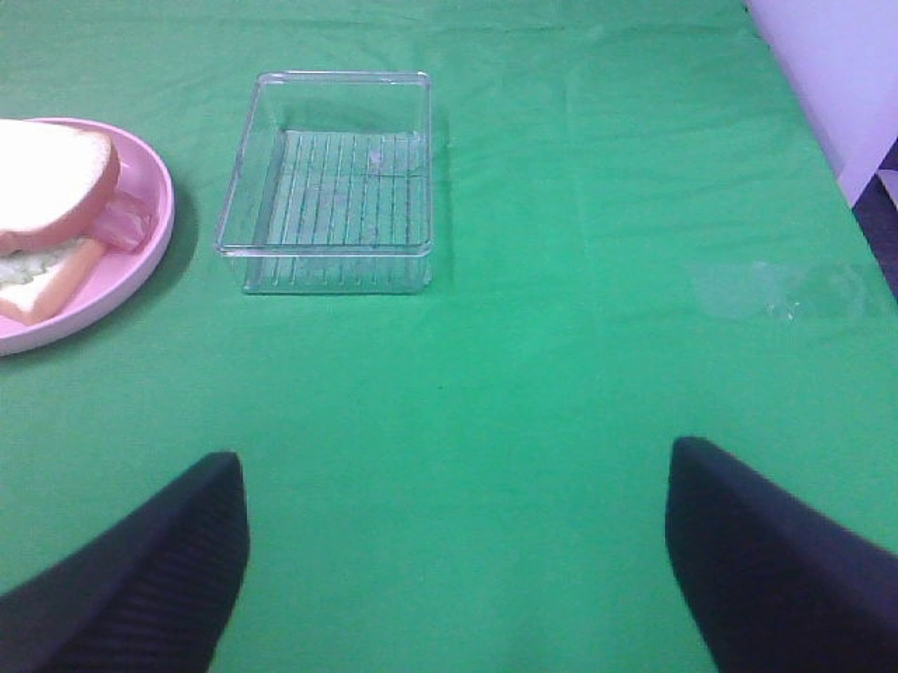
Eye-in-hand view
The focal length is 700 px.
The left/right displacement of the bread slice located at (61, 168) relative to the tool tip is 9 inches to the left.
The remaining forward travel before the fingers are even with the bread slice located at (61, 168) is 14 inches.
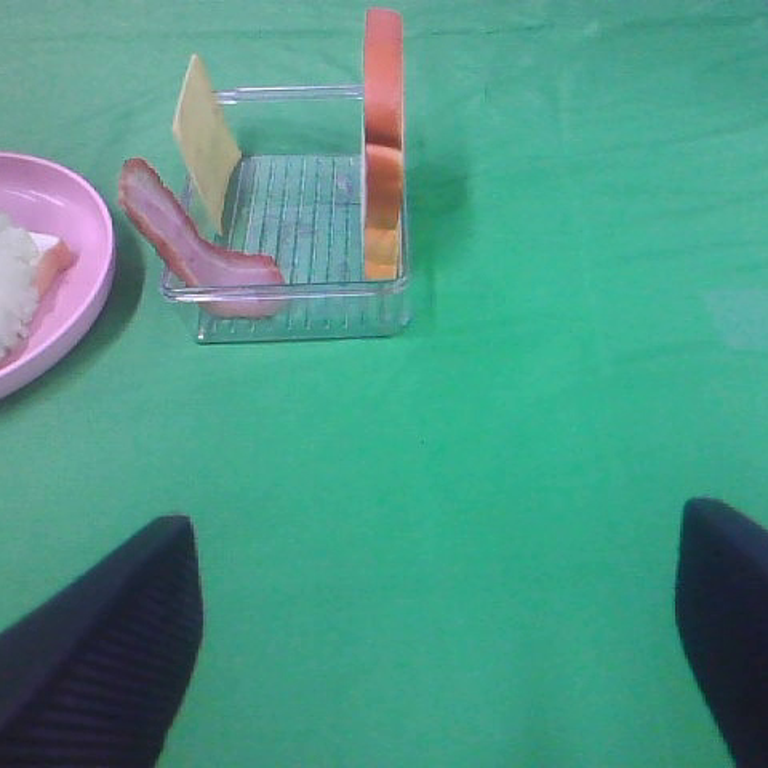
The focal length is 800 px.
The left/right displacement of the reddish bacon strip located at (196, 260) relative to the tool tip is 5 inches to the left.
The remaining forward travel before the fingers are even with the reddish bacon strip located at (196, 260) is 13 inches.
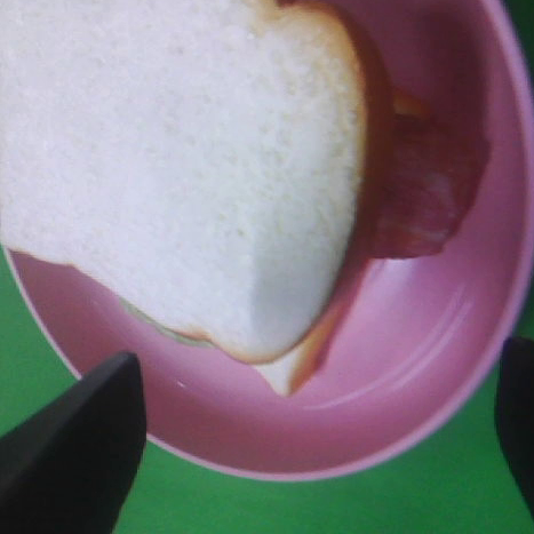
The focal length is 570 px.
The remaining forward travel before the fingers are even with the pink plate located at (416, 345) is 2 inches.
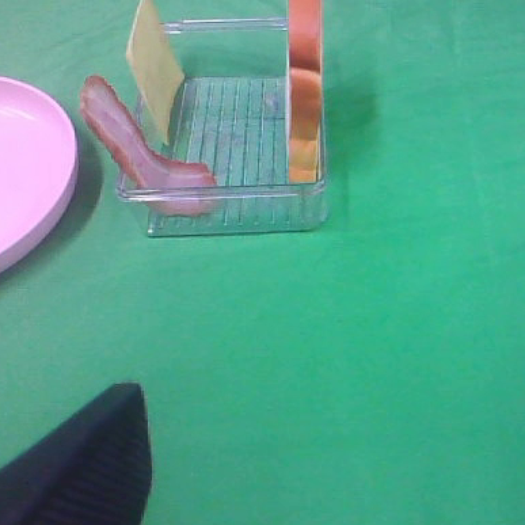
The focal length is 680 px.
The remaining forward travel before the fingers are even with the reddish bacon strip located at (151, 170) is 13 inches.
